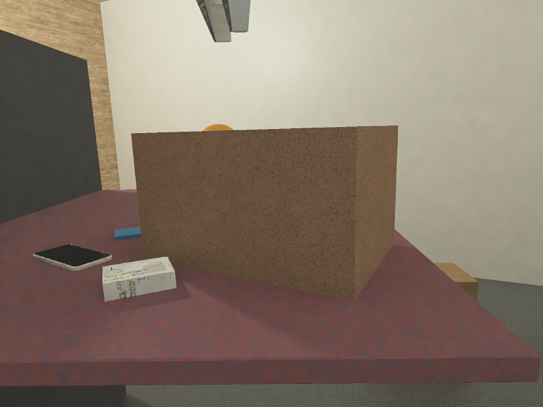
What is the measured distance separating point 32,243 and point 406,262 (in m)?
0.743

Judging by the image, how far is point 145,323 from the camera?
43.8 centimetres

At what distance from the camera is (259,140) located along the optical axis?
1.651 feet

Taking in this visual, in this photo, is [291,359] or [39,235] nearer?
[291,359]

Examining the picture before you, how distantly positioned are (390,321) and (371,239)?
142 millimetres

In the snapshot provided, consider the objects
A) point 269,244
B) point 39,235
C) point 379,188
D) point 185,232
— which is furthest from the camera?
point 39,235

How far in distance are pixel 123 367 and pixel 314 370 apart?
0.190 m

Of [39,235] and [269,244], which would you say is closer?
[269,244]

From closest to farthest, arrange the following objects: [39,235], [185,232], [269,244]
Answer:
[269,244] → [185,232] → [39,235]

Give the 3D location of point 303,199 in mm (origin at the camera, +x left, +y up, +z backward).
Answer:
(-42, 5, -488)

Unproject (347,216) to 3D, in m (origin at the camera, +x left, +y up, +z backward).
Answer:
(-0.094, -0.016, -0.463)

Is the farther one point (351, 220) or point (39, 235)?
point (39, 235)

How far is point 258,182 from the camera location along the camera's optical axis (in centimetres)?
51.7

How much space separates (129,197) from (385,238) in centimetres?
97.9

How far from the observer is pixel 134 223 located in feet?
3.038

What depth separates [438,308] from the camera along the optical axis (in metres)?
0.453

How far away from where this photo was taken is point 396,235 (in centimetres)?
76.3

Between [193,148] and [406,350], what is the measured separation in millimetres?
389

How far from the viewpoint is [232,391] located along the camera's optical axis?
1.685 meters

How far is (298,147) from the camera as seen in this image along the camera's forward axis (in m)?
0.477

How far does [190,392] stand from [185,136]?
1498mm

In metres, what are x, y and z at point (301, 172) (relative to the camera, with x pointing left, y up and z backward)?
(-0.039, 0.040, -0.482)

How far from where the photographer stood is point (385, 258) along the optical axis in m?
0.631
